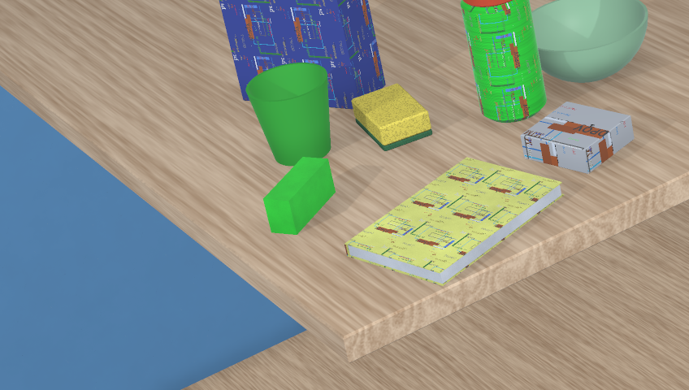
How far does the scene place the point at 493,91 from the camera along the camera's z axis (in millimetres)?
2476

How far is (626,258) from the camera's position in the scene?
3.88m

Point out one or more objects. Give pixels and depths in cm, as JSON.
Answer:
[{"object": "sponge", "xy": [392, 117], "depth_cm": 249.5}, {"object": "block", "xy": [299, 196], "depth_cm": 237.4}]

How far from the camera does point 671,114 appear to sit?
2441mm

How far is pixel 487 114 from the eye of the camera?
249.9 cm

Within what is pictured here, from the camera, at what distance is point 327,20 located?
254.8cm

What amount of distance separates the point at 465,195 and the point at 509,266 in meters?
0.12

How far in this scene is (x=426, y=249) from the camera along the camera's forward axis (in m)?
2.27

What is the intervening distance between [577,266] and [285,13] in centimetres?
142.5

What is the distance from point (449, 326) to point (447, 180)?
1444 millimetres

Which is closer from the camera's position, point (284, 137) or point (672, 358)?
point (284, 137)

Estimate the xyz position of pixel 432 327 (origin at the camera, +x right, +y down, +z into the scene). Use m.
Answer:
(0.141, 0.211, 3.814)

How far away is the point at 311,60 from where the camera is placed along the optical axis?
258.8 cm

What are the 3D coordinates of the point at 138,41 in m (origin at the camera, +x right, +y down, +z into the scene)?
(-0.248, -0.185, 2.870)

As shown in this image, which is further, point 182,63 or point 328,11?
point 182,63

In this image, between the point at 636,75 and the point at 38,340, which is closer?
the point at 636,75

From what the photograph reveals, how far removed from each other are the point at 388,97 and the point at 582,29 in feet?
0.78

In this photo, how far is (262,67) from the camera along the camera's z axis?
2.63 m
